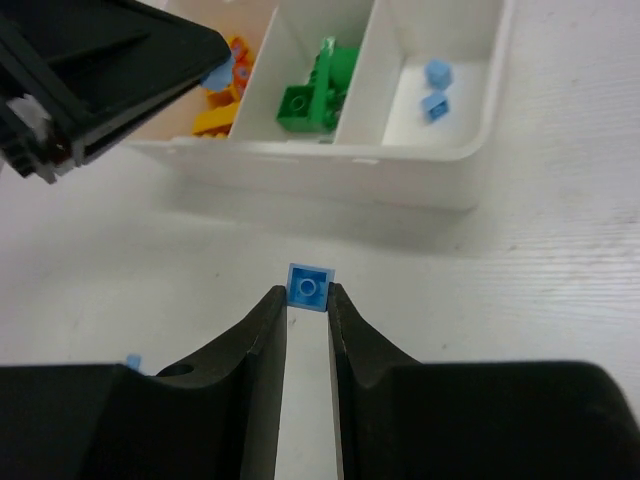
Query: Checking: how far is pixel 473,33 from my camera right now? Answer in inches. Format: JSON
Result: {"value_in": 10.5}
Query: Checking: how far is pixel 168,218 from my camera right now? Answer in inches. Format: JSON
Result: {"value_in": 15.2}
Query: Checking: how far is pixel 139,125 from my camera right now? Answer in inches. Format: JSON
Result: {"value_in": 7.2}
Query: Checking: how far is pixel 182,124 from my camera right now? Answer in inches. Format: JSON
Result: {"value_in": 13.9}
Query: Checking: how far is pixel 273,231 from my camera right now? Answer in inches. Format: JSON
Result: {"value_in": 12.7}
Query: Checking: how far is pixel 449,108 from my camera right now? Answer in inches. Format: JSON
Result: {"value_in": 11.0}
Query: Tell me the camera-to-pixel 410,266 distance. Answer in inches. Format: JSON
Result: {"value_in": 10.4}
